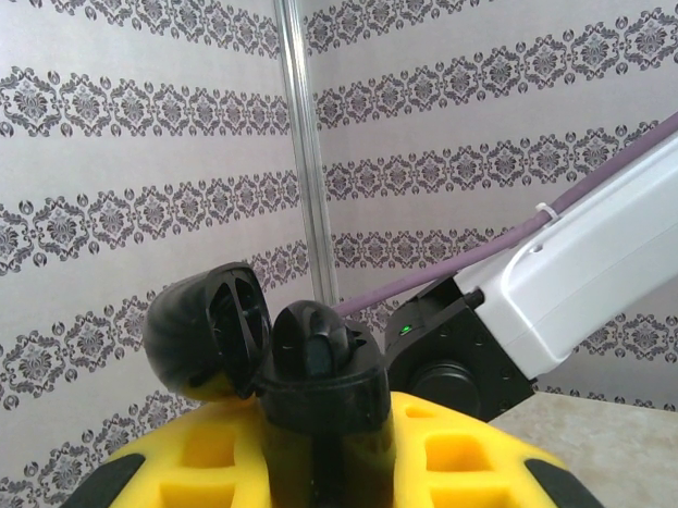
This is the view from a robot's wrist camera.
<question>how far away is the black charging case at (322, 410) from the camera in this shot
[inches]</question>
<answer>The depth is 2.3 in.</answer>
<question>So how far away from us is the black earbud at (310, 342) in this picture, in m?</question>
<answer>Somewhere near 0.061 m.</answer>
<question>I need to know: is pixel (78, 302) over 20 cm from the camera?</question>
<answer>yes</answer>
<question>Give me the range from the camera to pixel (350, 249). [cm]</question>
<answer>I'd say 83.9 cm.</answer>
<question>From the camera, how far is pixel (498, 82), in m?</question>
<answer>Maybe 0.637 m.</answer>
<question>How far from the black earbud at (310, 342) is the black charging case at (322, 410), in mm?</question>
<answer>Estimated: 9 mm.</answer>
